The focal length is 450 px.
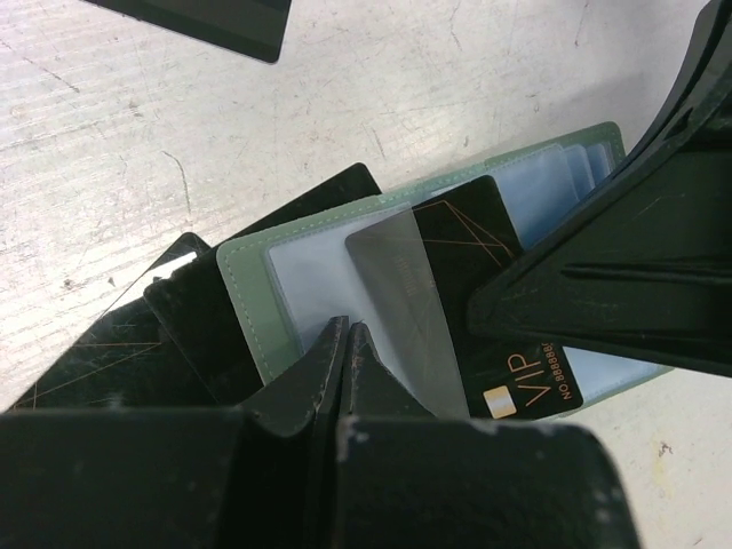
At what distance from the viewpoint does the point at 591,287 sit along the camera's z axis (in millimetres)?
131

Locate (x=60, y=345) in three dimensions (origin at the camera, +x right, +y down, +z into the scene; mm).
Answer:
(-90, 20, 132)

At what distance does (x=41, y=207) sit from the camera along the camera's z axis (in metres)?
0.130

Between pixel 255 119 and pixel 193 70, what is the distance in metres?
0.024

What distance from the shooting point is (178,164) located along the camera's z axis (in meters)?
0.141

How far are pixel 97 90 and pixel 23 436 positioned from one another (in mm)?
134

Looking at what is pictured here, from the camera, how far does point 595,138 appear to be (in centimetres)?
17.7

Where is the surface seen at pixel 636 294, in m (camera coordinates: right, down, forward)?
(0.077, 0.004, 0.126)

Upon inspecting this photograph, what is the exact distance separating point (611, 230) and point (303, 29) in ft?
0.390

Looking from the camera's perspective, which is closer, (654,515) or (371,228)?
(371,228)

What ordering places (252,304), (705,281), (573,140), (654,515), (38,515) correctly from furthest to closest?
(654,515), (573,140), (252,304), (705,281), (38,515)

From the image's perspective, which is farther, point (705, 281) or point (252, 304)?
point (252, 304)

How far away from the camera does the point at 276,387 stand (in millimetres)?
90

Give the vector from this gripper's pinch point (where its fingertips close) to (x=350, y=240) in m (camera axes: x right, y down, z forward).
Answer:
(0.001, -0.030, 0.004)

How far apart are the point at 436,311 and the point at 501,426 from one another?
12.4cm

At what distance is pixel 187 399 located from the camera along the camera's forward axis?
14.2 centimetres

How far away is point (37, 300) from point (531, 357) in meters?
0.155

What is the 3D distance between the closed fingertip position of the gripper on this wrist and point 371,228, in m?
0.036

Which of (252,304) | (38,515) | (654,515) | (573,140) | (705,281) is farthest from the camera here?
(654,515)

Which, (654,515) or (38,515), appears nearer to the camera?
(38,515)

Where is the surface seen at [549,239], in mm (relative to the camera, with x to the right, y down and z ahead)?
(55, -12, 133)

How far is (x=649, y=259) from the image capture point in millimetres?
123

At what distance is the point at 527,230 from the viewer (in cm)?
16.1

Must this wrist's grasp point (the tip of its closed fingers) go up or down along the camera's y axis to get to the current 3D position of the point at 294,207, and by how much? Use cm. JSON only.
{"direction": "up", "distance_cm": 4.1}

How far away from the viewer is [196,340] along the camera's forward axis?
5.60 inches

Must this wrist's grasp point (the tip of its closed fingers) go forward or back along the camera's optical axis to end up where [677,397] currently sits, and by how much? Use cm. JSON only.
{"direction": "forward", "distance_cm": 5.6}
